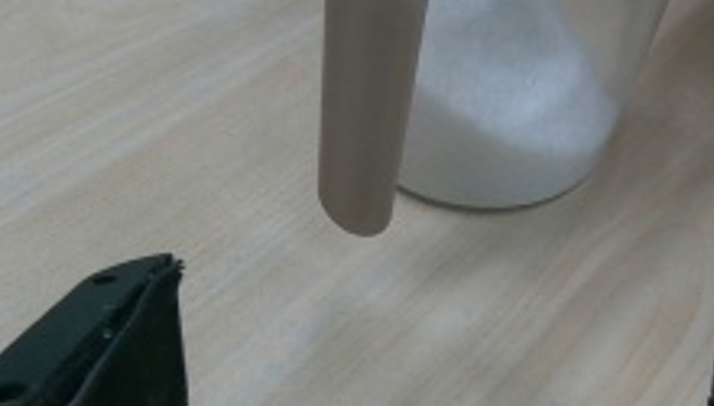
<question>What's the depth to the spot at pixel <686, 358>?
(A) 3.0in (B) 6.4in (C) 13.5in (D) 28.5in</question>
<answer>(B) 6.4in</answer>
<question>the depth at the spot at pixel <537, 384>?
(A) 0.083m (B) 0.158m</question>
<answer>(B) 0.158m</answer>
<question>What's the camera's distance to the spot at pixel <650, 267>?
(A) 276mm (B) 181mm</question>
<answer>(B) 181mm</answer>
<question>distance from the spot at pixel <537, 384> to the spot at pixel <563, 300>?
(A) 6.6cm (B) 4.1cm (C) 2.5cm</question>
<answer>(C) 2.5cm</answer>
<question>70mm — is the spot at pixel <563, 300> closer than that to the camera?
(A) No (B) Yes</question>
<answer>(A) No</answer>
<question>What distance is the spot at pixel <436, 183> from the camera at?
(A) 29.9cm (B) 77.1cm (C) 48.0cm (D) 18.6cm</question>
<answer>(D) 18.6cm</answer>
